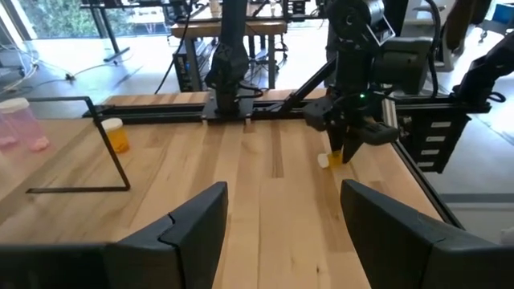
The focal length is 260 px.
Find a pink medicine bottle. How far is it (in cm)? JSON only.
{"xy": [14, 109], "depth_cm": 28.5}
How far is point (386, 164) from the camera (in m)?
0.494
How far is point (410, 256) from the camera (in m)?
0.063
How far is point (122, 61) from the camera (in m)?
3.781
